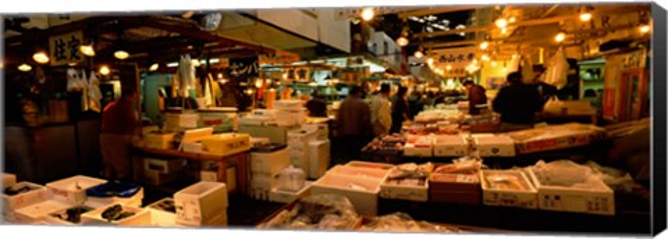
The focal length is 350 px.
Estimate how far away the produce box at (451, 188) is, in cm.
247.1
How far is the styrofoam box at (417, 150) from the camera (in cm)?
373.6
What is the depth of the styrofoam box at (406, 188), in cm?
257.8
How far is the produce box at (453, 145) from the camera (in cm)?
370.7
